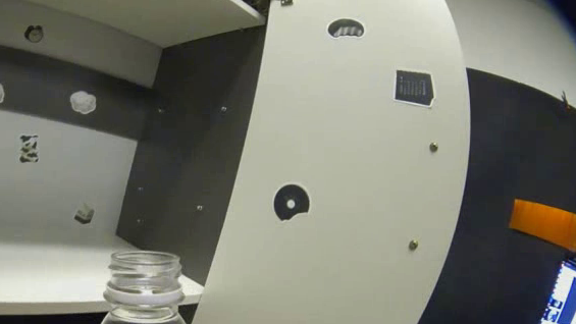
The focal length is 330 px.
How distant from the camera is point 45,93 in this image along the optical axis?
0.38 metres

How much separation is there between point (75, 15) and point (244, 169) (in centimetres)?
40.7

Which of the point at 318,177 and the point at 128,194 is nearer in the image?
the point at 318,177

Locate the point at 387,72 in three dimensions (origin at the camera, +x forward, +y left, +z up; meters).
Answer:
(0.319, -0.111, 0.104)

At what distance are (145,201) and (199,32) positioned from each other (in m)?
0.33

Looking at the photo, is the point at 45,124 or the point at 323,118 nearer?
the point at 323,118

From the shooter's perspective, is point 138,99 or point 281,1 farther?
point 138,99

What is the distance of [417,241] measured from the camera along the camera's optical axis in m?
0.26

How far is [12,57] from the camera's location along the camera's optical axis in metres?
0.33

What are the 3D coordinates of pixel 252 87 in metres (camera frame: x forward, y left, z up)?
(0.415, 0.039, 0.109)

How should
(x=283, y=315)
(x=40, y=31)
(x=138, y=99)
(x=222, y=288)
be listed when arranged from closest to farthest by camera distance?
1. (x=283, y=315)
2. (x=222, y=288)
3. (x=40, y=31)
4. (x=138, y=99)

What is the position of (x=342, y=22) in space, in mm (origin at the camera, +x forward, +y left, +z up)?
(365, -84, 188)

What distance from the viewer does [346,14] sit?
0.36 meters

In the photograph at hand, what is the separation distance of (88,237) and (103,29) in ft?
1.34

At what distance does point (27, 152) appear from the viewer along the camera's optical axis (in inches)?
14.08

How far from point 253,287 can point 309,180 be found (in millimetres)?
132

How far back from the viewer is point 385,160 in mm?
294

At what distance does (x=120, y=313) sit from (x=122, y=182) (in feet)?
1.48

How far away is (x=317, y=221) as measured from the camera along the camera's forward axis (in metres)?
0.30

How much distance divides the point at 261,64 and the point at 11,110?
1.171 ft

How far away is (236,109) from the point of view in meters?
0.42

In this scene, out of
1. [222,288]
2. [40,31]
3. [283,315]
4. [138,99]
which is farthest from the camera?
[138,99]

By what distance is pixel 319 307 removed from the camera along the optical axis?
0.27m
